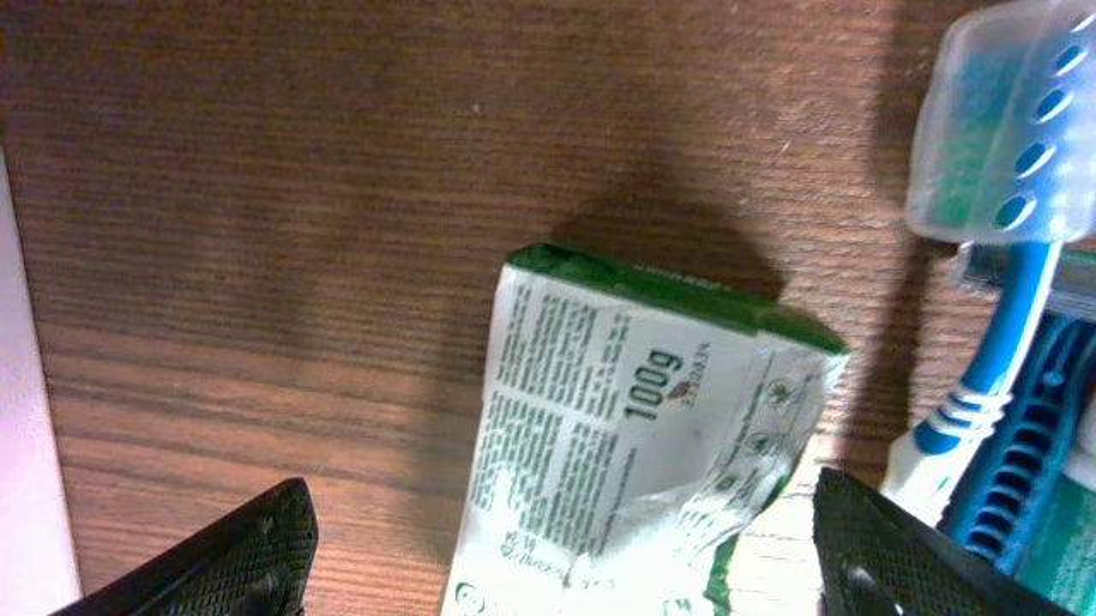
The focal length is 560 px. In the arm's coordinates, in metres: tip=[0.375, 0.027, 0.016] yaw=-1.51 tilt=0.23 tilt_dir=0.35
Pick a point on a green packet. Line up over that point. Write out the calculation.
Green packet: at (660, 377)
Spot straight below the gripper: (541, 509)
Offset right in the picture ≈ 0.019 m
Offset up in the picture ≈ 0.025 m
Picture right, in the arm's axes = (cos(yaw), sin(yaw)) = (cos(-1.51), sin(-1.51)) = (0.061, -0.998)
Picture up, in the arm's axes = (-sin(yaw), cos(yaw)) = (0.998, 0.061)
Move = offset right × picture right + offset up × picture up = 0.019 × (0.061, -0.998) + 0.025 × (0.998, 0.061) = (0.026, -0.017) m
Goal = tip + move = (0.375, 0.027) + (0.026, -0.017) = (0.401, 0.010) m
Distance to move = √(0.026² + (-0.017)²) = 0.031 m
Lined up to begin with (within 0.02 m)? 0.031 ≥ 0.02, so no
